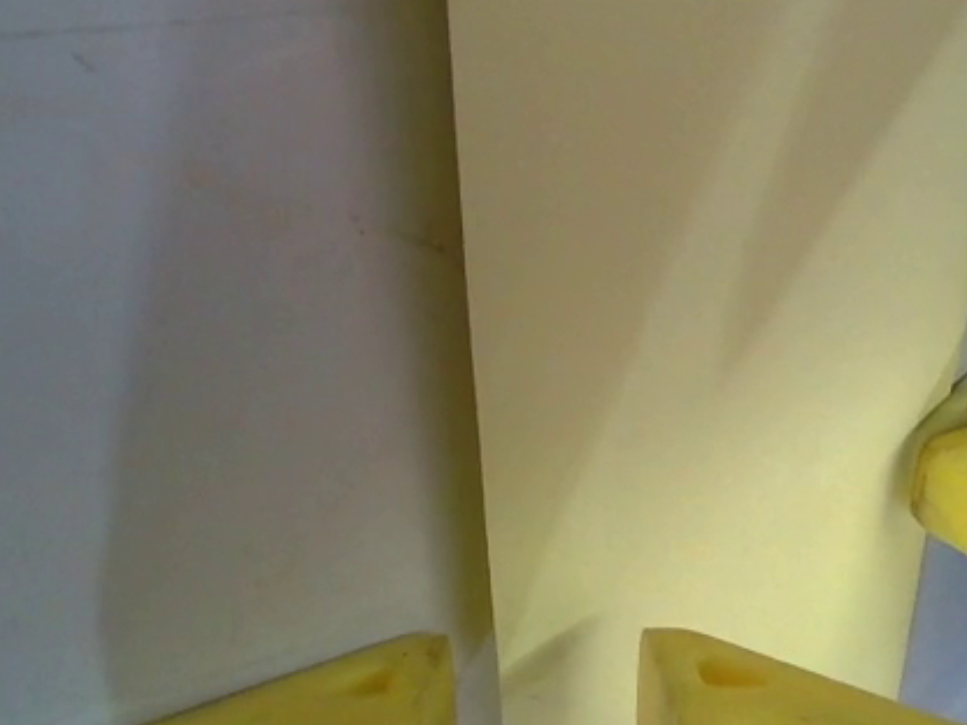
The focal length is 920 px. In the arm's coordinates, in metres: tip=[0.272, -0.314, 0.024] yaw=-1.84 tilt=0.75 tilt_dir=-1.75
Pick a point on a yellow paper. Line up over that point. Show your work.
Yellow paper: at (747, 1)
Where the gripper would land: (516, 654)
Error right in the picture ≈ 0.030 m
Error up in the picture ≈ 0.064 m
Picture right, in the arm's axes = (cos(yaw), sin(yaw)) = (cos(-1.84), sin(-1.84)) = (-0.266, -0.964)
Picture up, in the arm's axes = (-sin(yaw), cos(yaw)) = (0.964, -0.266)
Move = error right * picture right + error up * picture up = 0.030 * (-0.266, -0.964) + 0.064 * (0.964, -0.266) = (0.054, -0.046) m
Target = tip + move = (0.272, -0.314) + (0.054, -0.046) = (0.326, -0.360) m
Distance to move = sqrt(0.054^2 + (-0.046)^2) = 0.071 m
Already lined up (within 0.02 m)? 0.071 >= 0.02, so no
